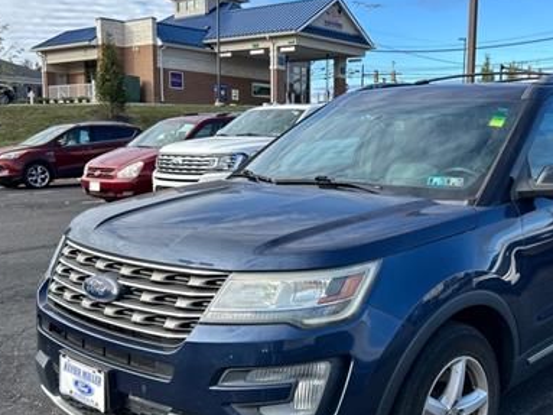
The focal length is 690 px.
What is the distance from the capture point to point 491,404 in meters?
2.99

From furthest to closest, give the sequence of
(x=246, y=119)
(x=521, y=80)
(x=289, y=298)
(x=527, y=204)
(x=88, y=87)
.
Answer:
(x=88, y=87) → (x=246, y=119) → (x=521, y=80) → (x=527, y=204) → (x=289, y=298)

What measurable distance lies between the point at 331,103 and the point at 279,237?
2.14 m

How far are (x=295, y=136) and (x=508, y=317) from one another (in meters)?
1.87

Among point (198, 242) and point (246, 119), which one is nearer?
point (198, 242)

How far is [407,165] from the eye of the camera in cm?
349

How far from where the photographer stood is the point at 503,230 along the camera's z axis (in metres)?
3.00

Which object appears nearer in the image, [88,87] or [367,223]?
[367,223]

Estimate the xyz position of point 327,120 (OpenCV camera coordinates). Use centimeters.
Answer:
(32, -54, 428)

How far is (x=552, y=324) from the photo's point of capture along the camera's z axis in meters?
3.35

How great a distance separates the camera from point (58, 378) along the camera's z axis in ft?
9.84

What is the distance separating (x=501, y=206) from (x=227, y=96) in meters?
42.0

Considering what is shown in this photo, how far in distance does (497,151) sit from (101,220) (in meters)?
1.87

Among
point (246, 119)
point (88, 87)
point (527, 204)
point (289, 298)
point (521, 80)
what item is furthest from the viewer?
point (88, 87)

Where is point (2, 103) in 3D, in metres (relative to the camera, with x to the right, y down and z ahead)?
(-14.07, -5.34, 37.46)

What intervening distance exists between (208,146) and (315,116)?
640 centimetres

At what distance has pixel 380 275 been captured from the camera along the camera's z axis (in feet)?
8.09

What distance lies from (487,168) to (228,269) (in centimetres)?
146

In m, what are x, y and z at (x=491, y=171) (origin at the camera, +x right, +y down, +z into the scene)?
(1.01, -0.17, 3.17)

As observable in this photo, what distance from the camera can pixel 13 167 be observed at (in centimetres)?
1679

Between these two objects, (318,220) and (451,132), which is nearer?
(318,220)

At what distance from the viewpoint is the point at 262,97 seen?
4626 centimetres

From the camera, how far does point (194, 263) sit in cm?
250
